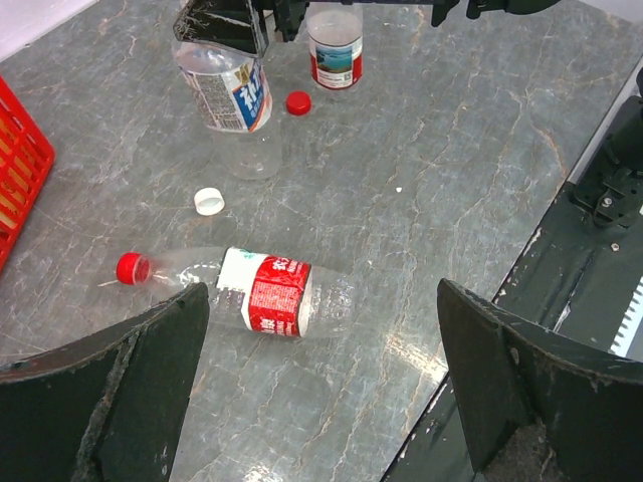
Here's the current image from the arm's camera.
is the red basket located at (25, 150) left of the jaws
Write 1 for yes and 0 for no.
1

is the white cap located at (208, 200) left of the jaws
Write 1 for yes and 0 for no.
1

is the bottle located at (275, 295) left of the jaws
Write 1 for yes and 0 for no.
1

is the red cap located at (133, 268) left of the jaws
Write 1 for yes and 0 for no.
1

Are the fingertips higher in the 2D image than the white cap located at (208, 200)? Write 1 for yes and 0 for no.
0.

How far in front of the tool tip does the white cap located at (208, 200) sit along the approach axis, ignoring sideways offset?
Approximately 23.0 cm.

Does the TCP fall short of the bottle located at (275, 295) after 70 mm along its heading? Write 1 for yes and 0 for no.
1

